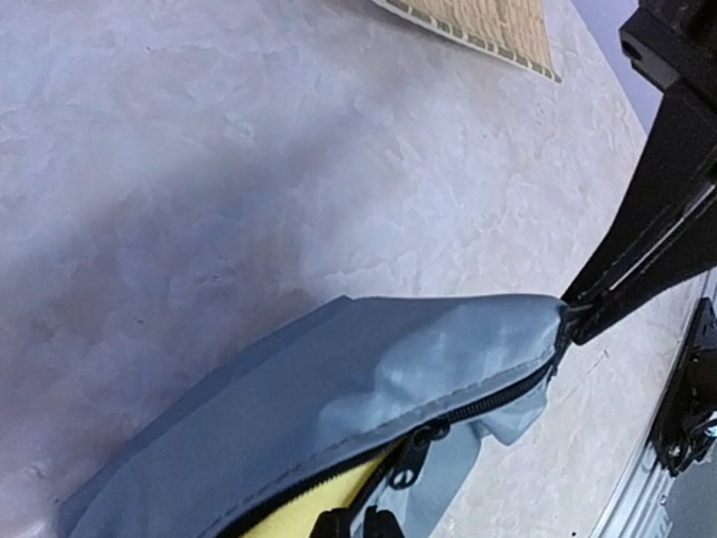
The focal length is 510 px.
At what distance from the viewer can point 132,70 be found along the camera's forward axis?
20.0 centimetres

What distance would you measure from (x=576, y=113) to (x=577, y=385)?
0.22 meters

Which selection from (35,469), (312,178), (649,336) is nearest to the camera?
(35,469)

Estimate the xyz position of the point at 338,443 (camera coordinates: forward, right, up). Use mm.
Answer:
(99, -4, -35)

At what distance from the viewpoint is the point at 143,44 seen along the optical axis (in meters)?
0.20

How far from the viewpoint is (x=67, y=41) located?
7.26 inches

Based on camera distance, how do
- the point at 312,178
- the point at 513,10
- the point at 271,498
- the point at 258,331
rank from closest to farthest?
the point at 271,498 < the point at 258,331 < the point at 312,178 < the point at 513,10

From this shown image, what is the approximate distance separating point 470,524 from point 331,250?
0.568 feet

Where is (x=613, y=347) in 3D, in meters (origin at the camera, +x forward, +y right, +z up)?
(0.363, 0.200, -0.061)

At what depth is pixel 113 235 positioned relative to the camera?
0.616ft

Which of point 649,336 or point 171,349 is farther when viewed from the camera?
point 649,336

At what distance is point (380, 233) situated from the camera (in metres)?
0.26

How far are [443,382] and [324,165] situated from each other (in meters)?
0.15

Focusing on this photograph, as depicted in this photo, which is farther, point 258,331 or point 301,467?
point 258,331

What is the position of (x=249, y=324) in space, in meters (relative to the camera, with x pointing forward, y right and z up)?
(0.214, -0.046, -0.024)

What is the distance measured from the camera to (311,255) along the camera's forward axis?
0.23 m

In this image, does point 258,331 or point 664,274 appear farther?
point 258,331

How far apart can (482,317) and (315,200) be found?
12.9 cm

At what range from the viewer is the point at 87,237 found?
182 millimetres

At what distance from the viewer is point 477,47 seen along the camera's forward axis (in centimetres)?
27.3

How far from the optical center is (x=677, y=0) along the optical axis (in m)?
0.11

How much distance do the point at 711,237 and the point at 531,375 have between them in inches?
2.42

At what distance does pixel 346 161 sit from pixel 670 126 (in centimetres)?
16.7
